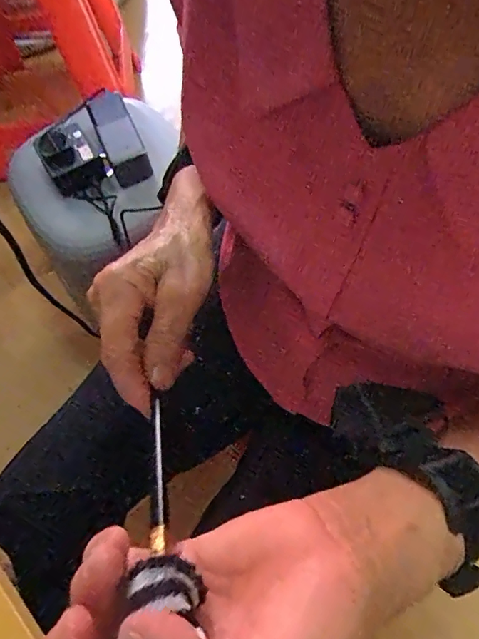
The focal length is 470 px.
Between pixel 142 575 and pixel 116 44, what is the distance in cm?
107.9

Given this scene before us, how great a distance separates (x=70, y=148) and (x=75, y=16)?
1.027 feet

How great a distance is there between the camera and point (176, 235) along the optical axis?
0.948ft

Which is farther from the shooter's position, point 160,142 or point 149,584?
point 160,142

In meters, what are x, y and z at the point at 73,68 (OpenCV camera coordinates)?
(-0.290, -0.438, 0.820)

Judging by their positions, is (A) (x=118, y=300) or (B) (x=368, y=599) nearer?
(B) (x=368, y=599)

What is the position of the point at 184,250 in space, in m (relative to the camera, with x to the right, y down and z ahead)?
(-0.033, -0.042, 0.284)

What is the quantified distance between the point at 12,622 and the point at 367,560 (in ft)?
0.84

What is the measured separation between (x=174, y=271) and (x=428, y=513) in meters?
0.18

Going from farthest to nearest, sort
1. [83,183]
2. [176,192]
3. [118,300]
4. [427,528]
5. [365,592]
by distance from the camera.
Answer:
[83,183] → [176,192] → [118,300] → [427,528] → [365,592]

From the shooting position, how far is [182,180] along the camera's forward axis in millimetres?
334

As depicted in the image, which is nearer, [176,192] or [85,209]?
[176,192]

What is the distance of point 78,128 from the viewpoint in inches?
26.05

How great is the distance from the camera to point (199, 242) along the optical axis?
292 millimetres

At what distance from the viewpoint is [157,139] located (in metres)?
0.69

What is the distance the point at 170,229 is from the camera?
0.30 metres

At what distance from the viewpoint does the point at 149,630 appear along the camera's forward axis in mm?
149

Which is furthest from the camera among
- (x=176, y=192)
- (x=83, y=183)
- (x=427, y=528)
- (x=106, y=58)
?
(x=106, y=58)

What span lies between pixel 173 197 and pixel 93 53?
2.246 feet

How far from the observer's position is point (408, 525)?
8.10 inches

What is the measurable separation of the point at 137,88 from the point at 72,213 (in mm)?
578

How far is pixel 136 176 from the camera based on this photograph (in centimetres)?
67.9

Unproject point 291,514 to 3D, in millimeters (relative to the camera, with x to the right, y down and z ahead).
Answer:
(23, 85, 205)
